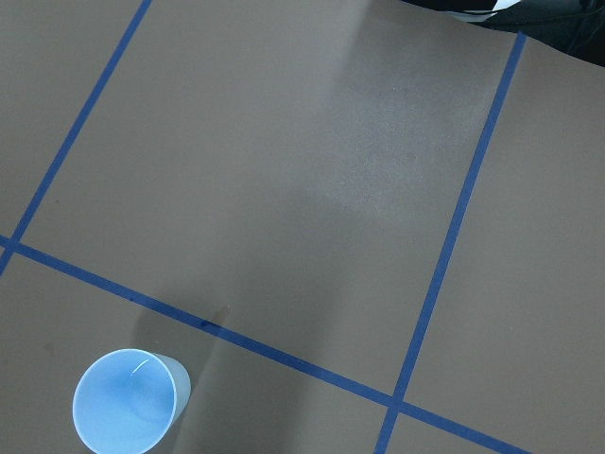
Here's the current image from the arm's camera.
The spot at pixel <245, 122> is how far from the spot at pixel <498, 191>? Use centimeters. Format: JSON Answer: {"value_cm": 26.5}
Work out how far the spot at pixel <465, 435> is from the camera's viewpoint. Use centimeters. Format: JSON Answer: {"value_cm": 38.5}
how far away is the spot at pixel <165, 198> from the camera in this shot
Use centimeters. Format: JSON Answer: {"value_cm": 43.7}
Depth estimate for the spot at pixel <245, 122>, please. Use centimeters. Format: JSON Answer: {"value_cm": 45.3}
Are the camera and the spot at pixel <483, 56> more than 25cm apart? Format: JSON Answer: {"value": true}
camera to the spot at pixel <146, 256> distance pls
Use centimeters. Format: JSON Answer: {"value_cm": 42.5}
Estimate the distance between the camera and the spot at pixel <244, 92>. Use centimeters. Format: JSON Answer: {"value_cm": 46.0}
